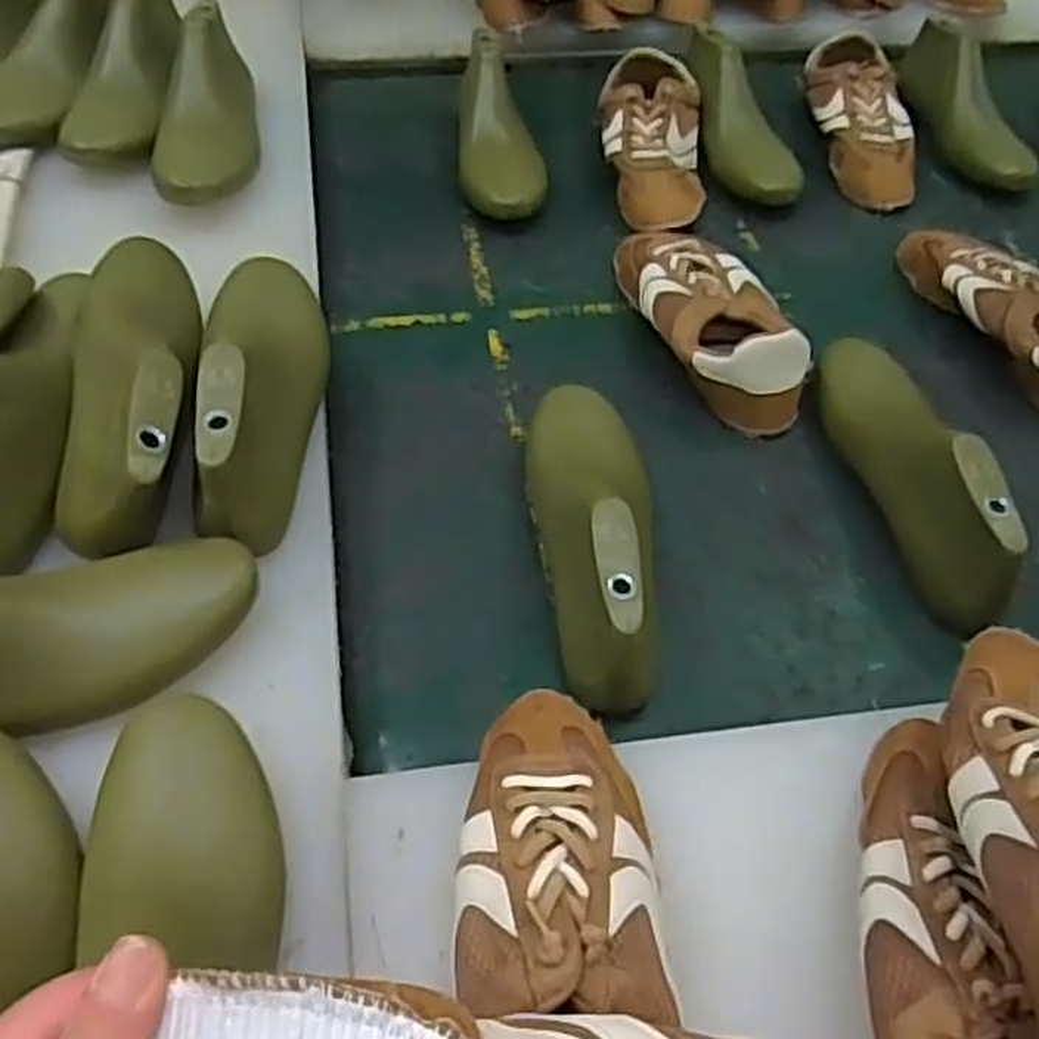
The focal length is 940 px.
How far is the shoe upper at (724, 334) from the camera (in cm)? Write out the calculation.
Edge pixels: (635, 233), (787, 430)
True size ≈ 20.1 cm
Size in pixels = sqrt((787 - 635)^2 + (430 - 233)^2) = 249 px
Depth = focal length * true size / size in pixels = 940 * 20.1 / 249 = 75.9 cm
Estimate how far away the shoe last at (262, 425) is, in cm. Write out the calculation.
Edge pixels: (285, 261), (217, 536)
True size ≈ 18.1 cm
Size in pixels = sqrt((285 - 217)^2 + (536 - 261)^2) = 283 px
Depth = focal length * true size / size in pixels = 940 * 18.1 / 283 = 60.1 cm
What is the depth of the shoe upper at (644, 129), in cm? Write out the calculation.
Edge pixels: (645, 47), (656, 230)
True size ≈ 18.1 cm
Size in pixels = sqrt((656 - 645)^2 + (230 - 47)^2) = 183 px
Depth = focal length * true size / size in pixels = 940 * 18.1 / 183 = 93.0 cm
